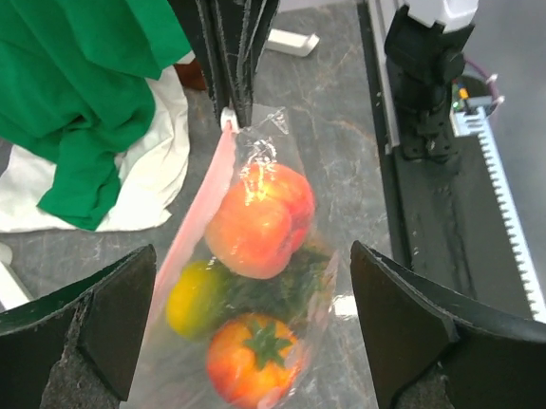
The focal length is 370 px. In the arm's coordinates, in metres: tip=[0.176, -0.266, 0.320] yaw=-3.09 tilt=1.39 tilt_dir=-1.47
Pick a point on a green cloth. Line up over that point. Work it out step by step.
Green cloth: at (53, 56)
Spot straight below the gripper: (320, 354)
Offset right in the picture ≈ -0.237 m
Offset up in the picture ≈ 0.274 m
Picture right, in the arm's axes = (cos(yaw), sin(yaw)) = (cos(-3.09), sin(-3.09)) = (-0.999, -0.052)
Picture up, in the arm's axes = (-sin(yaw), cos(yaw)) = (0.052, -0.999)
Move = offset right × picture right + offset up × picture up = -0.237 × (-0.999, -0.052) + 0.274 × (0.052, -0.999) = (0.251, -0.261) m
Target = tip + move = (0.176, -0.266) + (0.251, -0.261) = (0.427, -0.527) m
Length of the move = √(0.251² + (-0.261)²) = 0.362 m
Lined up before moving (within 0.02 m)? 0.362 ≥ 0.02, so no
